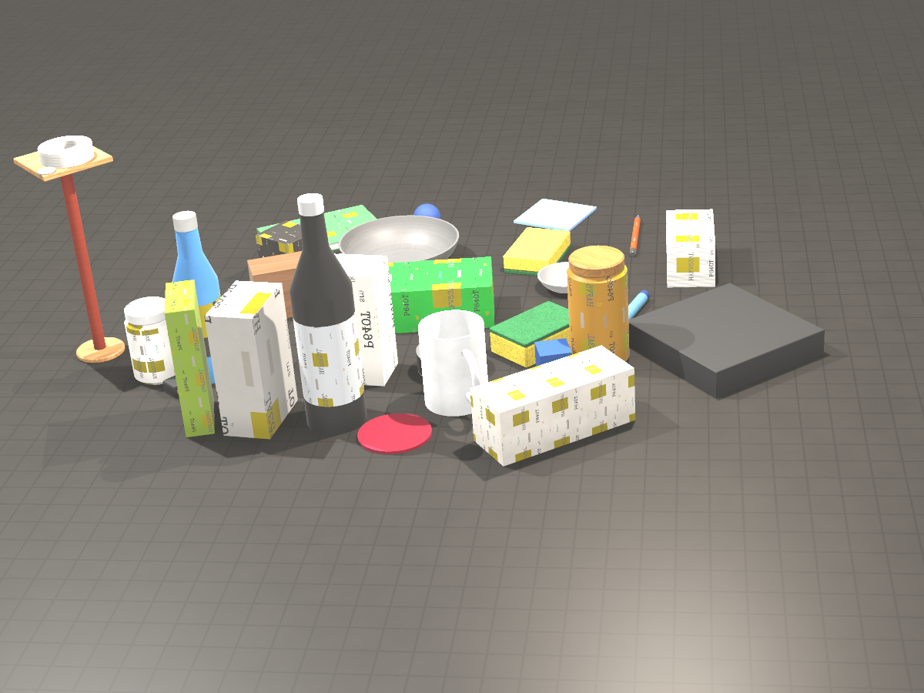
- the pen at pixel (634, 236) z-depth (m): 2.43
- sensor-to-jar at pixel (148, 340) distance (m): 2.10
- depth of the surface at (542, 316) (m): 2.16
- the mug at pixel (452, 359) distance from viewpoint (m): 1.97
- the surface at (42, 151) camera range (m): 2.07
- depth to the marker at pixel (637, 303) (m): 2.22
